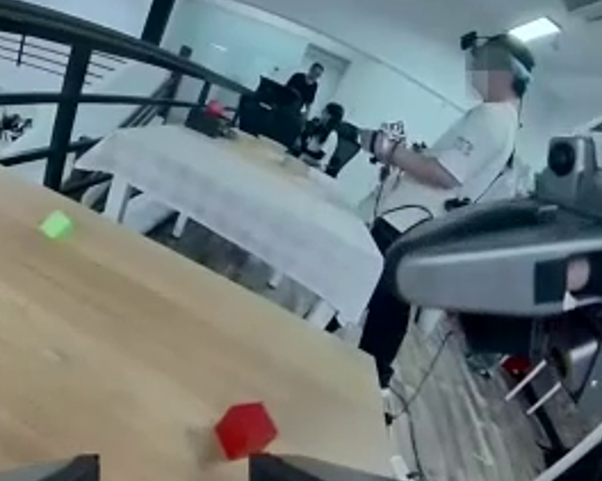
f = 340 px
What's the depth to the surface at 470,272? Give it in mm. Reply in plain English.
Measured from the camera, the surface at 470,272 is 142 mm away.
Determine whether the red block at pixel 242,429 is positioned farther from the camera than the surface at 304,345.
no
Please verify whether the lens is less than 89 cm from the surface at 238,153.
no
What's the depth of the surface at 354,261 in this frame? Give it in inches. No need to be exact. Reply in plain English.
From the viewpoint of this photo, the surface at 354,261 is 38 in away.
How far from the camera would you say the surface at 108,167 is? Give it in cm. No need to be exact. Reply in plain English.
The surface at 108,167 appears at a camera distance of 88 cm.
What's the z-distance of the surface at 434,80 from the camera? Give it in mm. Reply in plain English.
The estimated depth of the surface at 434,80 from the camera is 4999 mm.
